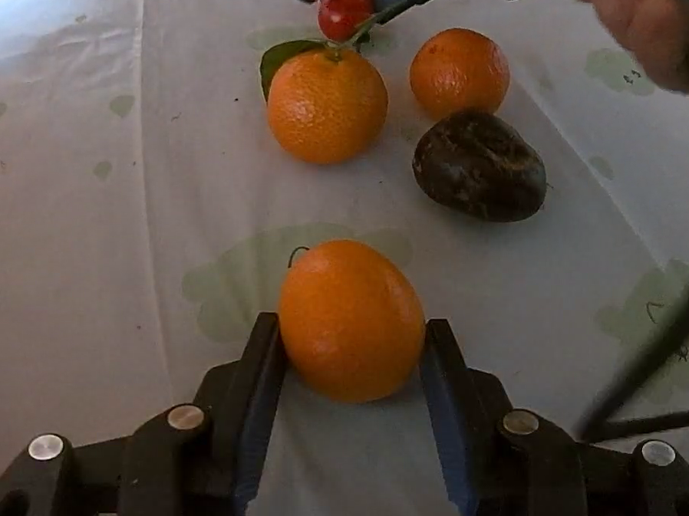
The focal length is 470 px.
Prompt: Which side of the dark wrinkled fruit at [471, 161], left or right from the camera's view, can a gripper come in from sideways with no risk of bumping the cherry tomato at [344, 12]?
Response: right

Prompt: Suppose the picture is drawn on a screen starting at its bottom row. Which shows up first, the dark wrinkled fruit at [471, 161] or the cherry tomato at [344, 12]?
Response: the dark wrinkled fruit

